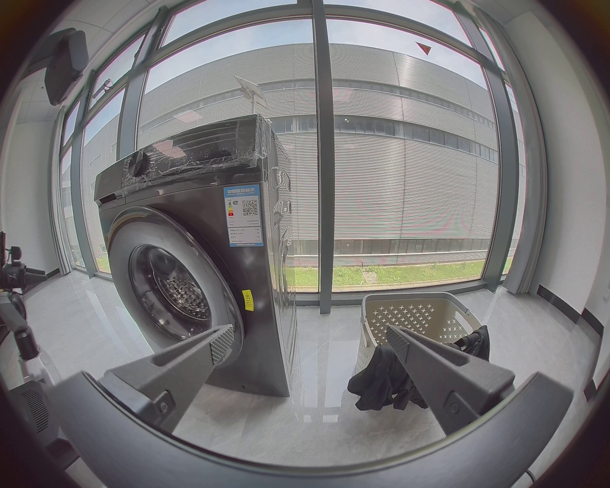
For this image, determine the depth of the grass strip at [394, 274]. [millimetres] Leave out the unit.
1017
i need the depth for the surface at [303, 284]
[millimetres] Leave out the unit.
1044
What is the distance between the camera and the surface at [423, 331] in millimetres? Leave out the unit.
528
does the surface at [305, 290] exceed 800 millimetres in distance from the camera
Yes
What's the range from the camera to the surface at [185, 239] in millimetres? Leave out the unit.
245
how far away is the grass strip at [394, 274] from the surface at [336, 362]
[millimetres] Leave out the unit.
687
